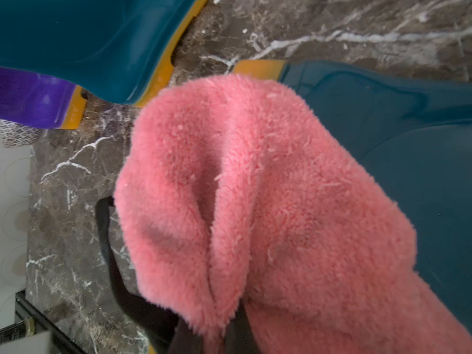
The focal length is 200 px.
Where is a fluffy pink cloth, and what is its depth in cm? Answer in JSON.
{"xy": [301, 218], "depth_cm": 8.3}
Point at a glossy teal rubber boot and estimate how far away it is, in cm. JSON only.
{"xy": [104, 44], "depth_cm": 19.5}
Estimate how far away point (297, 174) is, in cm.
8.2
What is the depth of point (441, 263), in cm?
11.5
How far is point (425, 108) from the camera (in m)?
0.119
